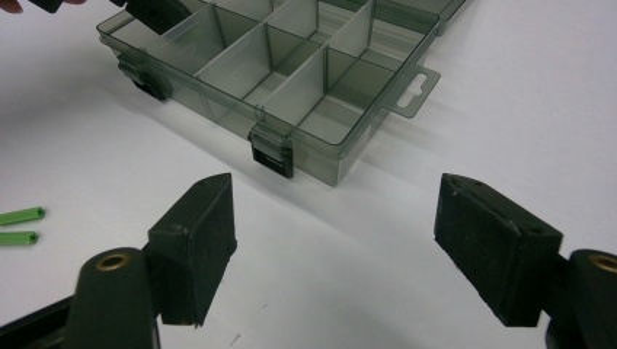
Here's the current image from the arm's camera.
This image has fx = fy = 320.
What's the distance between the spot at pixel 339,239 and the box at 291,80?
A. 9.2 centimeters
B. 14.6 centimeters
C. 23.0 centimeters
A
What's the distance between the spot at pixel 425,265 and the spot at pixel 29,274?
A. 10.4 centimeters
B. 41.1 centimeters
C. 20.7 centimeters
C
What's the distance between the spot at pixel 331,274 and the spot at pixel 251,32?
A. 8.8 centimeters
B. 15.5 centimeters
B
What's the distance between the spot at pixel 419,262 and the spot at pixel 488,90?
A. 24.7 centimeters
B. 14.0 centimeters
B
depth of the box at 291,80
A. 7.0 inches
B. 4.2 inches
A
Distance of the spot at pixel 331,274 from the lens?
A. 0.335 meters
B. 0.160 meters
B
